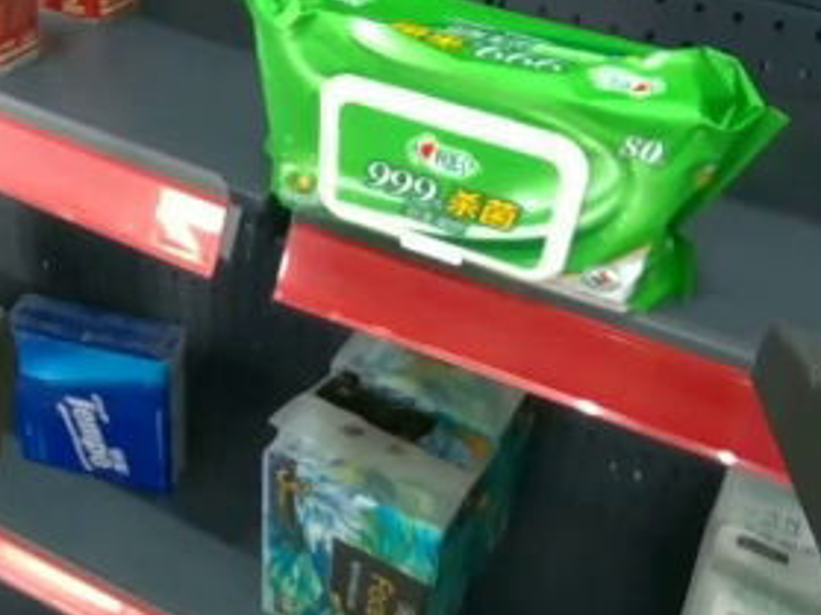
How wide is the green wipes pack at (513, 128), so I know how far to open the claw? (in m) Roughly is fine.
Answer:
Around 0.11 metres
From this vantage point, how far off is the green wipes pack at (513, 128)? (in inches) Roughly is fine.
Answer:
Around 15 inches
